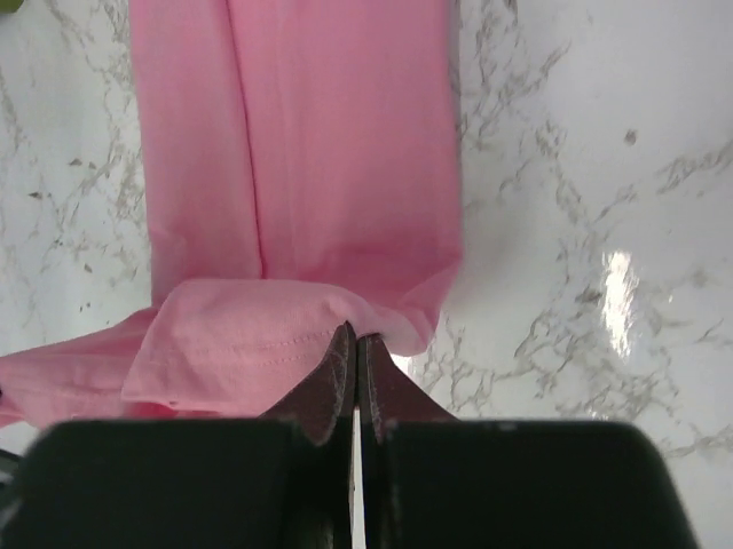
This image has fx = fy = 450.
Looking through the camera, the surface at (x=76, y=189) is about 385 mm away.
Looking through the camera, the surface at (x=207, y=512) is about 30 mm away.
Looking through the camera, the surface at (x=60, y=264) is about 409 mm away.
Looking through the camera, the surface at (x=665, y=80) is about 212 mm away.
Looking through the camera, the surface at (x=452, y=336) is about 273 mm away.
Looking through the camera, the surface at (x=498, y=384) is about 266 mm away.
